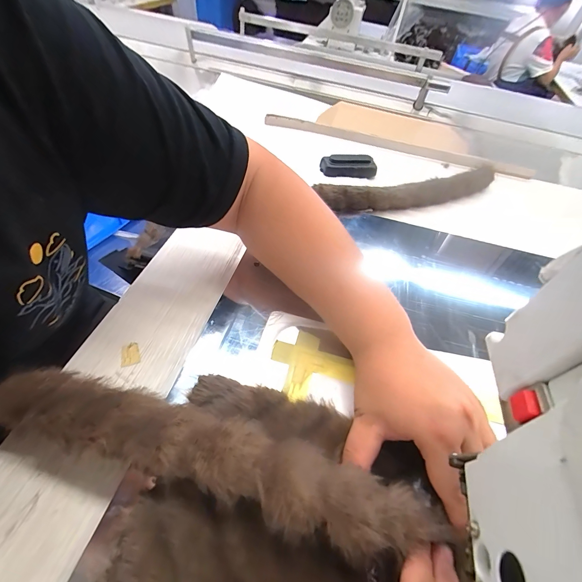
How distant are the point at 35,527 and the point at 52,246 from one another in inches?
8.23

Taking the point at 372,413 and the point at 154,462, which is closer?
the point at 154,462

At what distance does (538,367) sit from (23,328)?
334 millimetres

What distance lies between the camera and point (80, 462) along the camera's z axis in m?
0.248

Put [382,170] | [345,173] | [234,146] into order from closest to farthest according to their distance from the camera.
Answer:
1. [234,146]
2. [345,173]
3. [382,170]

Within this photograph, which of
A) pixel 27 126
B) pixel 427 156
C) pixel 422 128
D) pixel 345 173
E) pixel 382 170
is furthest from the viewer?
pixel 422 128

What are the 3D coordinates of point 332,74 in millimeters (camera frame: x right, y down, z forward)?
(130, -675, 933)

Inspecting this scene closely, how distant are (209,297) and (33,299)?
0.571 ft

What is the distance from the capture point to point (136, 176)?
252 mm

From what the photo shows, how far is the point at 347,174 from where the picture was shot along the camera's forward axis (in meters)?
0.572

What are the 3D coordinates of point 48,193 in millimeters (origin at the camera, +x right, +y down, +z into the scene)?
(-171, -69, 211)

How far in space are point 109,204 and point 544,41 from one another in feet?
6.851

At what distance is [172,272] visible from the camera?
393 mm

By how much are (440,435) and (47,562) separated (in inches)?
11.33

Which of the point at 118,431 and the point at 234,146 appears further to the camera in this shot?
the point at 234,146

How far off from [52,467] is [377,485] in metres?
0.256

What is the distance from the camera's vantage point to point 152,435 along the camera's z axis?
20.0 centimetres

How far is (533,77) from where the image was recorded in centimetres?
150.4

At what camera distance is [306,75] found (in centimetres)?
95.6

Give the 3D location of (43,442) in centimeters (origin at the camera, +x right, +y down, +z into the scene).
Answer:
(-21.0, 12.8, 25.4)

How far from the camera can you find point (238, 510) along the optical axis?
0.210 meters

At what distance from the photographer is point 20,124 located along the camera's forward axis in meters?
0.181

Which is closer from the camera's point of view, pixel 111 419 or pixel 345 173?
pixel 111 419
